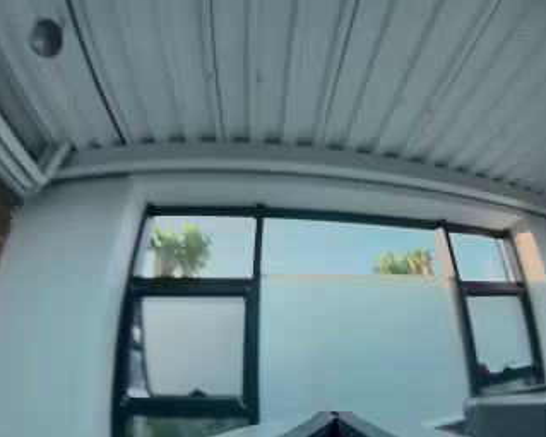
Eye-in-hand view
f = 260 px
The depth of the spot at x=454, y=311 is 6 ft.
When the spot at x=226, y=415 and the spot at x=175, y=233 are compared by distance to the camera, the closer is the spot at x=226, y=415.
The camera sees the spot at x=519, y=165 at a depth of 6 ft.
